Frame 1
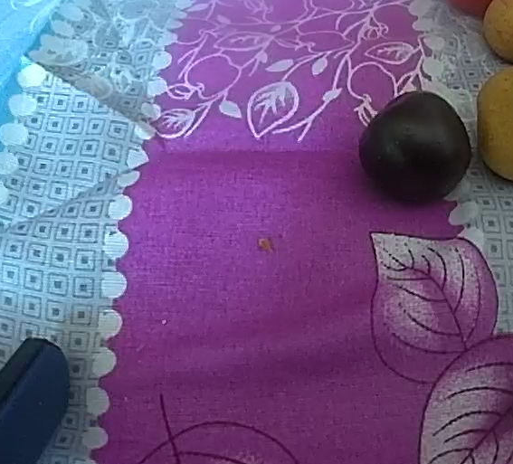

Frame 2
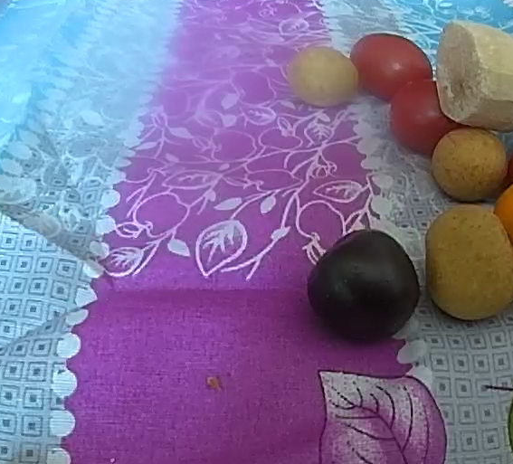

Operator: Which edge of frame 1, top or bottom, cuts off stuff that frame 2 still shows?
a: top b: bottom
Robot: a
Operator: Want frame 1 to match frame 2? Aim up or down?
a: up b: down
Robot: a
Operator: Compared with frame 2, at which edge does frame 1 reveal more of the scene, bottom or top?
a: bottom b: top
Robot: a
